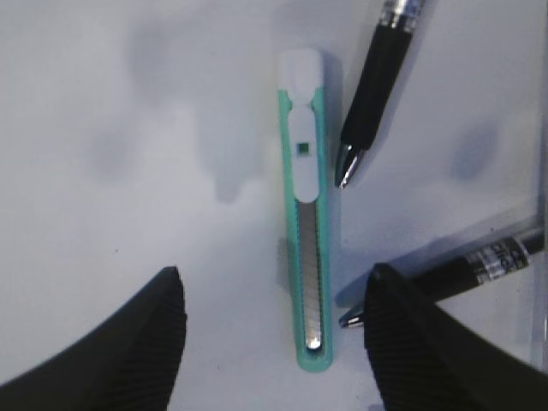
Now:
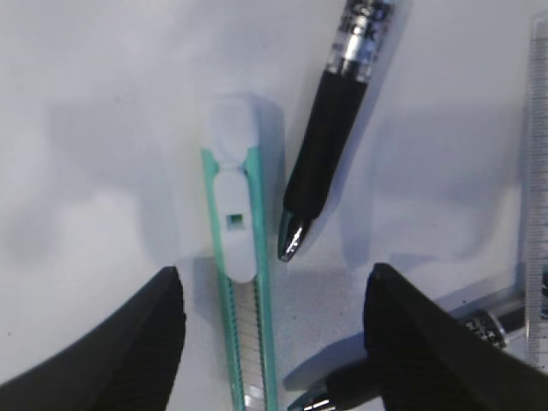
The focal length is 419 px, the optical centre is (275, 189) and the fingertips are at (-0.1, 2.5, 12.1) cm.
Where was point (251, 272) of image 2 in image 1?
[314, 194]
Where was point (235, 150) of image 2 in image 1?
[305, 90]
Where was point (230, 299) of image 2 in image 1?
[296, 218]
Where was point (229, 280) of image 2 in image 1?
[296, 201]
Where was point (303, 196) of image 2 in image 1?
[358, 130]
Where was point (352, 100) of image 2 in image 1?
[399, 49]
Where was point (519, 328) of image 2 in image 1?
[540, 250]
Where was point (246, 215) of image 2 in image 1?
[312, 144]
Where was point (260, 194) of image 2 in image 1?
[324, 127]
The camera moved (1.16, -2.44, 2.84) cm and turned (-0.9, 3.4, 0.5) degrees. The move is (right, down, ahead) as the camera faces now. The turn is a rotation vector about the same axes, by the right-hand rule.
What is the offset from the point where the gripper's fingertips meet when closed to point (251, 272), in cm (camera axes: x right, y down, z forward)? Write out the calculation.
In image 1: (314, 194)
Lens distortion: small
With the camera's turn undone = (314, 194) rotated by (0.9, -3.4, -0.5) degrees = (289, 187)
Disparity in y = 187 - 272 = -85 px
Pixels from centre = 187 - 189 = -2 px
Depth = (focal length × move down - pixels from centre × move ahead) / disparity = (419 × (-2.44) - (-2) × 2.84) / (-85) = (-1022.36 - (-5.68)) / (-85) = -1016.68 / (-85) = 12.0 cm
Right of the camera = (x - centre x) × depth / focal length = (251 - 275) × 12.0 / 419 = -0.7 cm
Down from the camera = (y - centre y) × depth / focal length = (272 - 189) × 12.0 / 419 = 2.4 cm
From the fingertips = (right, down, depth) - fingertips = (-0.7, 2.4, 12.0) - (-0.1, 2.5, 12.1) = (-0.6, -0.1, -0.1) cm
Between the fingers? yes
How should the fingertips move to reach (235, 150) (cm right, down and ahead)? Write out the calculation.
In image 1: (305, 90)
Lens distortion: small
With the camera's turn undone = (305, 90) rotated by (0.9, -3.4, -0.5) degrees = (279, 83)
Disparity in y = 83 - 150 = -67 px
Pixels from centre = 83 - 189 = -106 px
Depth = (focal length × move down - pixels from centre × move ahead) / disparity = (419 × (-2.44) - (-106) × 2.84) / (-67) = (-1022.36 - (-301.04)) / (-67) = -721.32 / (-67) = 10.8 cm
Right of the camera = (x - centre x) × depth / focal length = (235 - 275) × 10.8 / 419 = -1.0 cm
Down from the camera = (y - centre y) × depth / focal length = (150 - 189) × 10.8 / 419 = -1.0 cm
From the fingertips = (right, down, depth) - fingertips = (-1.0, -1.0, 10.8) - (-0.1, 2.5, 12.1) = (-0.9, -3.5, -1.3) cm
Between the fingers? no
